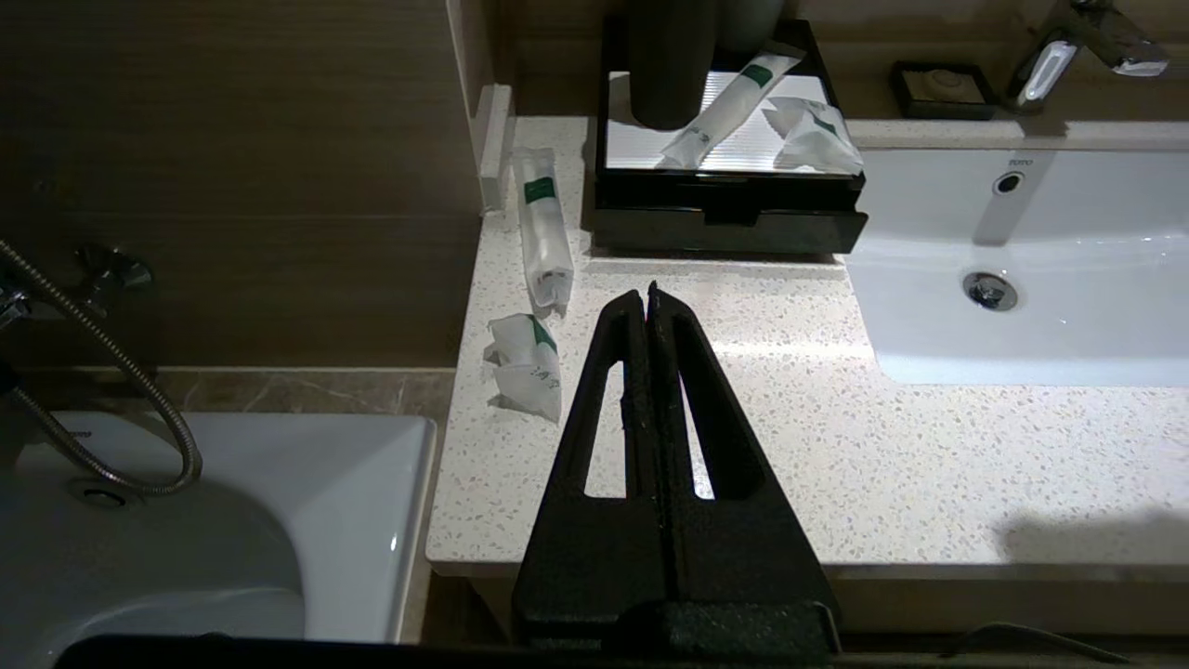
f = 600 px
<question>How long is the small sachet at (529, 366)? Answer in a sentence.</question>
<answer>The real-world length of the small sachet at (529, 366) comes to approximately 6.8 cm.</answer>
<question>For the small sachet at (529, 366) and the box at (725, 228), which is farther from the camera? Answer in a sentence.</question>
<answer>Of the small sachet at (529, 366) and the box at (725, 228), the one with the larger depth is the box.</answer>
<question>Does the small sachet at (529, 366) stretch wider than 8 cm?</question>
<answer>No</answer>
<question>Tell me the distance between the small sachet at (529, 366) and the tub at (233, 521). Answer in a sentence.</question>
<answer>The 3D distance between the small sachet at (529, 366) and the tub at (233, 521) comes to 53.1 cm.</answer>
